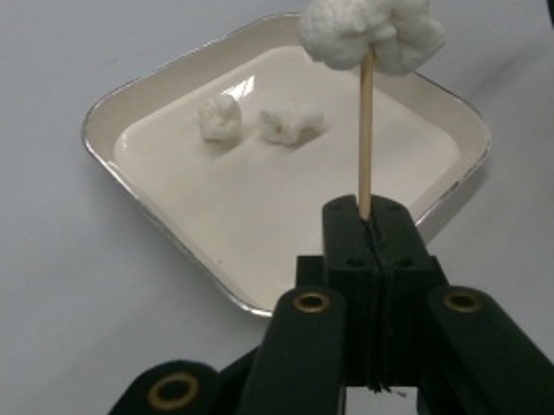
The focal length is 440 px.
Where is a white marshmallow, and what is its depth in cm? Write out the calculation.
Pixel: (220, 111)
Opposite edges: (219, 95), (219, 140)
Size in the image = 140 - 95 = 45 px
Real size ≈ 2.0 cm
Distance = focal length × real size / size in the image = 440 × 2.0 / 45 = 19.6 cm
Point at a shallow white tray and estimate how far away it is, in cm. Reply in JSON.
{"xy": [234, 196], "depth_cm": 19.9}
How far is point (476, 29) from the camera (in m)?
0.295
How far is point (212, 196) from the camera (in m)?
0.198
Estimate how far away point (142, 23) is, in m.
0.278
